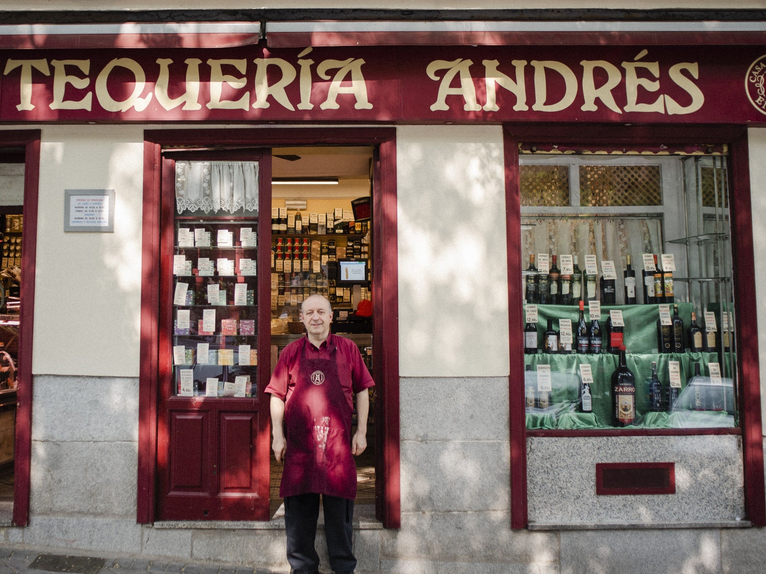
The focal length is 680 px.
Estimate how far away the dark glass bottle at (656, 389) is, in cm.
552.3
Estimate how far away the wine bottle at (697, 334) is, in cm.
553.9
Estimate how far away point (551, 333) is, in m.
5.504
